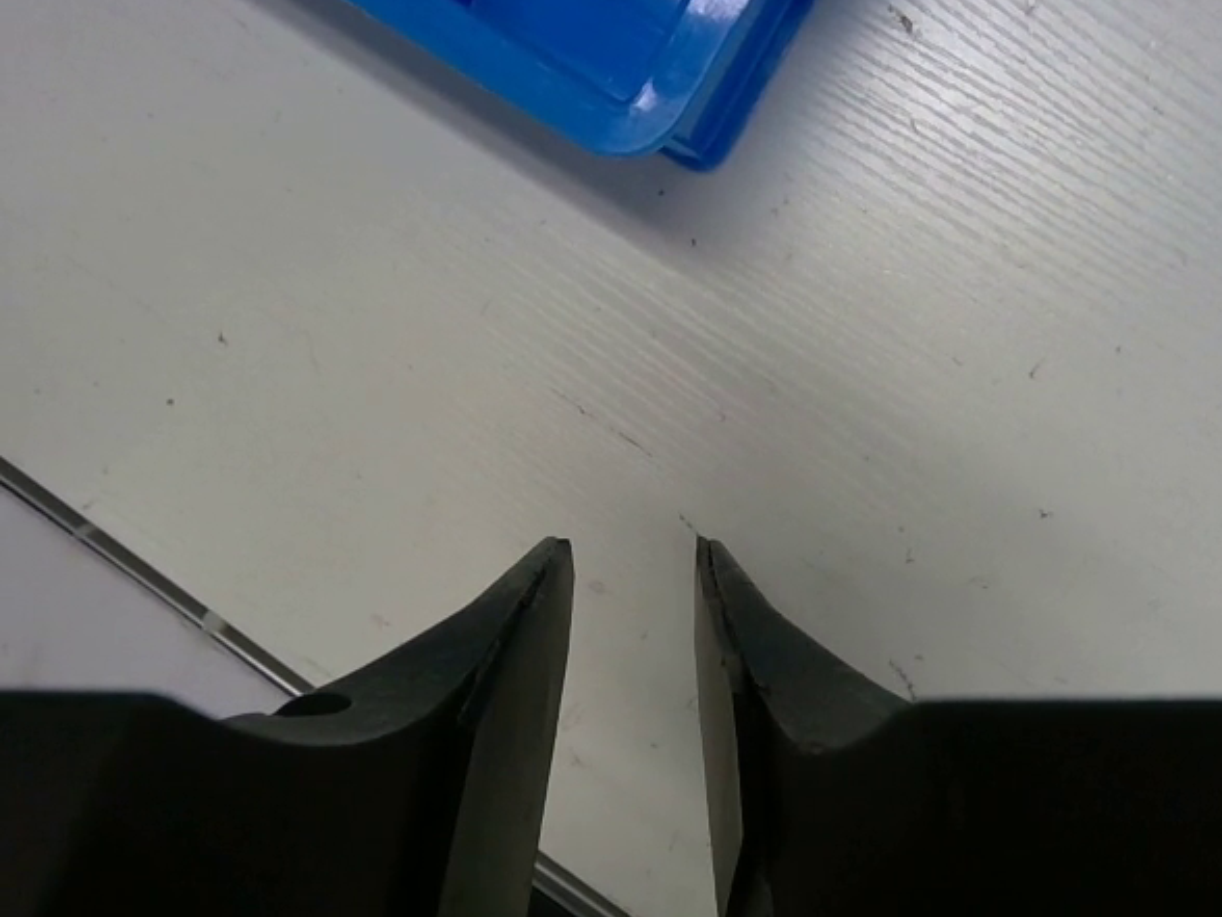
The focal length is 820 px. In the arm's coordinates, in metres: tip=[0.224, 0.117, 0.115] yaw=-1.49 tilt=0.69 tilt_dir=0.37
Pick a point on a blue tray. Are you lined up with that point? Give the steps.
Blue tray: pixel (699, 19)
Spot straight below the gripper: (725, 446)
Offset right in the image ≈ 0.007 m (measured parallel to the ground, though from here the point appears left of the landing spot)
Offset up in the image ≈ 0.096 m
Image right, in the arm's axes = (cos(yaw), sin(yaw)) = (cos(-1.49), sin(-1.49)) = (0.081, -0.997)
Image up, in the arm's axes = (-sin(yaw), cos(yaw)) = (0.997, 0.081)
Move = offset right · image right + offset up · image up = 0.007 · (0.081, -0.997) + 0.096 · (0.997, 0.081) = (0.096, 0.001) m
Target = tip + move = (0.224, 0.117) + (0.096, 0.001) = (0.320, 0.118) m
Distance to move = √(0.096² + 0.001²) = 0.096 m
Lined up (within 0.02 m)? 0.096 ≥ 0.02, so no
